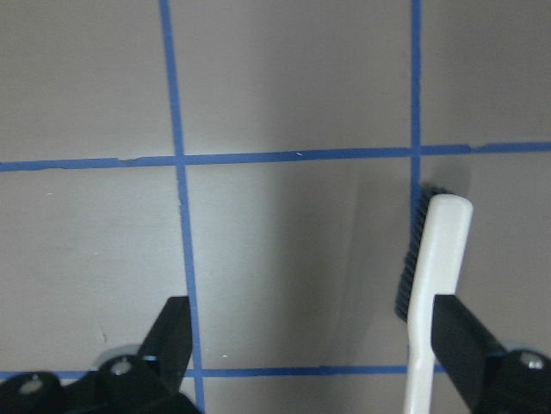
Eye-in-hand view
[request] depth from camera for the surface at (417,135)
[inches] No need to be exact. Digits only.
[reply] 16
[request] Estimate the distance from the camera to the surface at (515,31). [inches] No need to be exact. Digits only.
[reply] 15
[request] Depth reading at the surface at (215,159) (inches)? No need to be exact. Digits only.
[reply] 16
